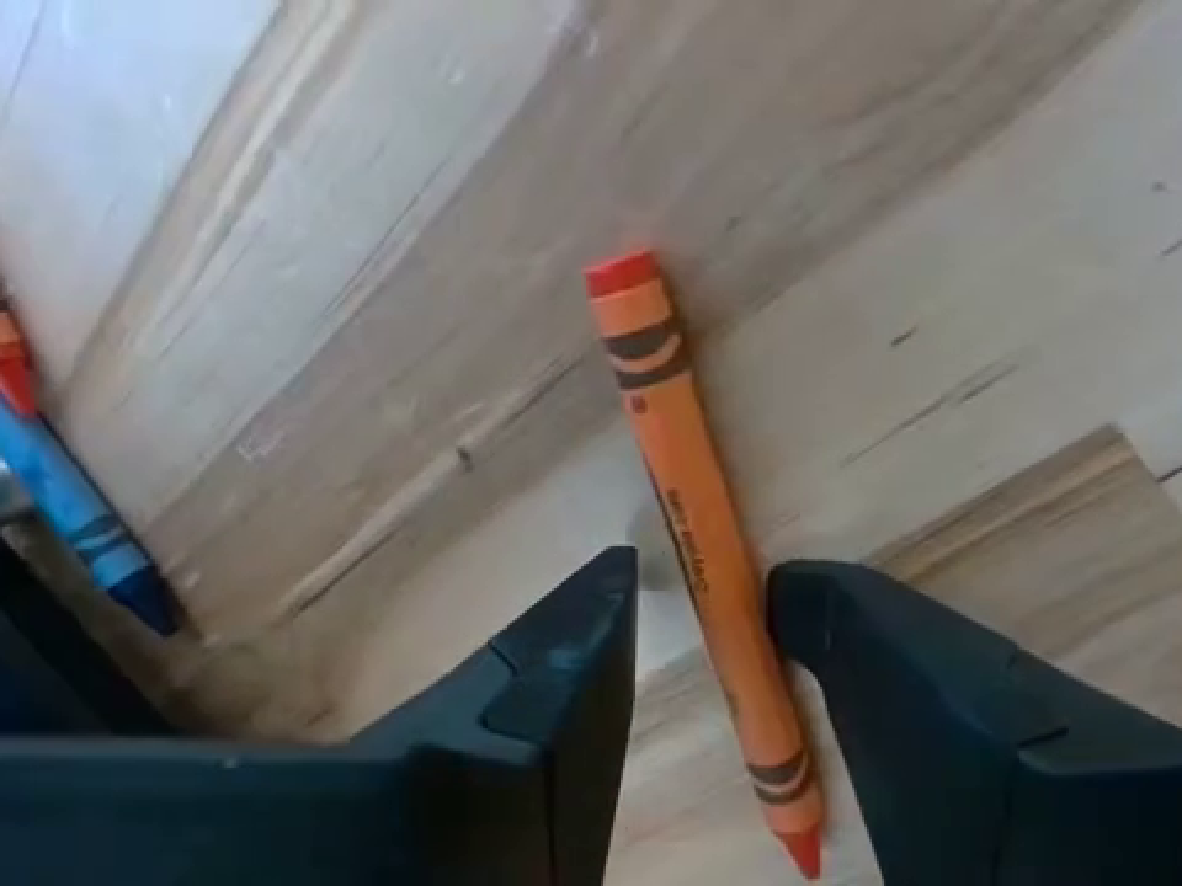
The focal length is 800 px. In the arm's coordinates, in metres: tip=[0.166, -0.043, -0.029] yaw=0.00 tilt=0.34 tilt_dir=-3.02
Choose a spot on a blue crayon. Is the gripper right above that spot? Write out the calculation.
Blue crayon: at (65, 495)
Going straight down, the gripper lands at: (743, 588)
Gap right in the image ~ -0.113 m
Gap up in the image ~ 0.003 m
Image right, in the arm's axes = (cos(yaw), sin(yaw)) = (cos(0.00), sin(0.00)) = (1.000, 0.000)
Image up, in the arm's axes = (-sin(yaw), cos(yaw)) = (0.000, 1.000)
Move = gap right * image right + gap up * image up = -0.113 * (1.000, 0.000) + 0.003 * (0.000, 1.000) = (-0.113, 0.003) m
Target = tip + move = (0.166, -0.043) + (-0.113, 0.003) = (0.053, -0.040) m
Length of the move = sqrt((-0.113)**2 + 0.003**2) = 0.113 m
Lined up (within 0.02 m)? 0.113 >= 0.02, so no
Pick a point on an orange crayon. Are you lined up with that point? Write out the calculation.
Orange crayon: at (641, 323)
Going straight down, the gripper lands at: (743, 588)
Gap right in the image ~ -0.008 m
Gap up in the image ~ 0.040 m
Image right, in the arm's axes = (cos(yaw), sin(yaw)) = (cos(0.00), sin(0.00)) = (1.000, 0.000)
Image up, in the arm's axes = (-sin(yaw), cos(yaw)) = (0.000, 1.000)
Move = gap right * image right + gap up * image up = -0.008 * (1.000, 0.000) + 0.040 * (0.000, 1.000) = (-0.008, 0.040) m
Target = tip + move = (0.166, -0.043) + (-0.008, 0.040) = (0.158, -0.003) m
Length of the move = sqrt((-0.008)**2 + 0.040**2) = 0.041 m
Lined up (within 0.02 m)? 0.041 >= 0.02, so no
